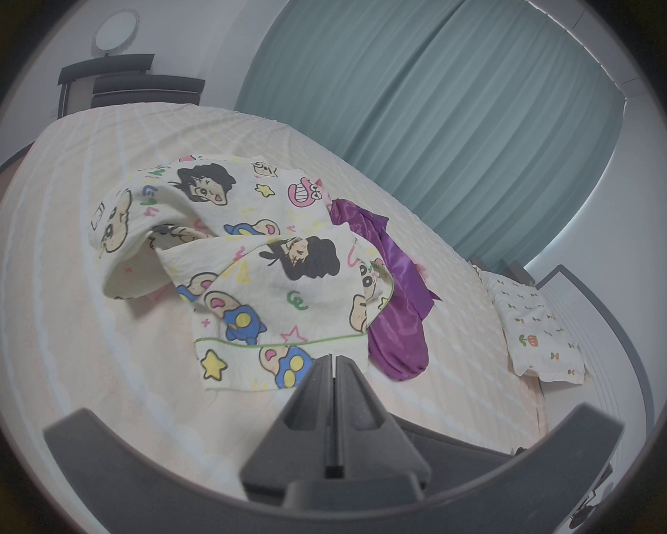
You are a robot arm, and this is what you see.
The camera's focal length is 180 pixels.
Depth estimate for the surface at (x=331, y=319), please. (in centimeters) 16 cm
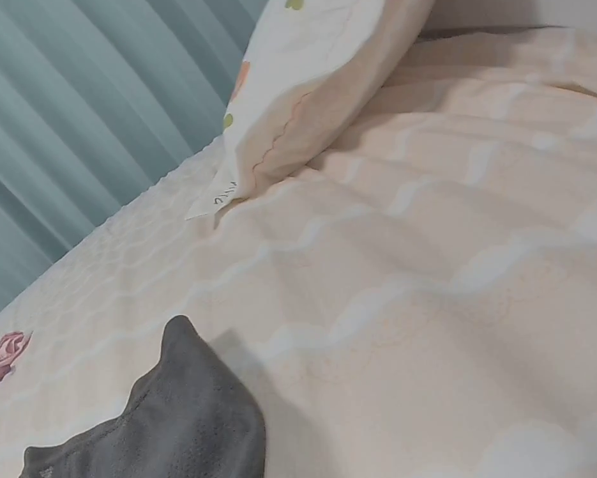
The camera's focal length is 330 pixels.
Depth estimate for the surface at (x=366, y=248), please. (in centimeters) 17 cm
